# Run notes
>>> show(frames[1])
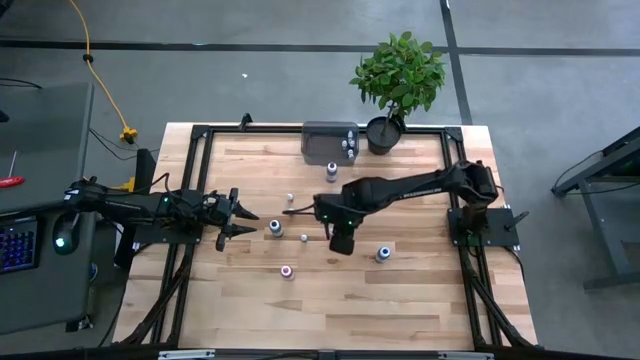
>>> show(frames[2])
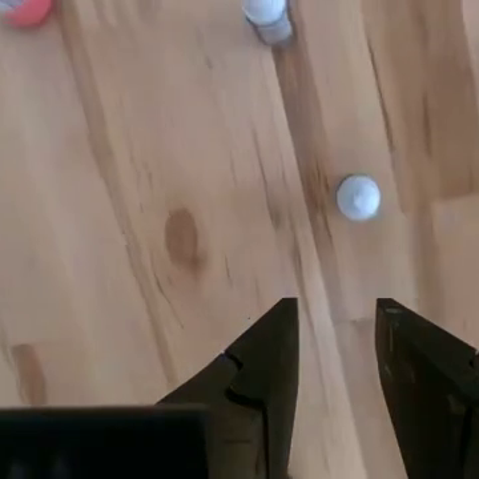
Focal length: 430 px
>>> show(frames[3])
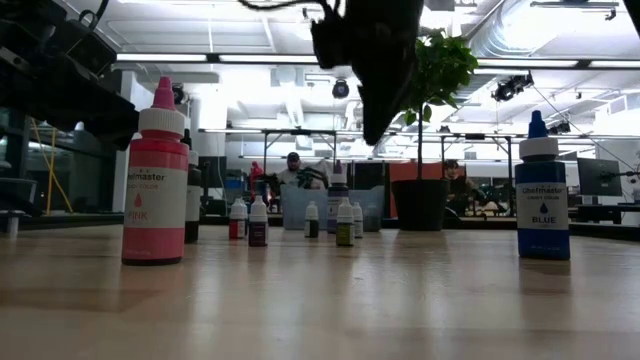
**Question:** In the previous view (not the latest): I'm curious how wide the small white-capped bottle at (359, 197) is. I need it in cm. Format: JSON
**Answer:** {"estimate_cm": 2}

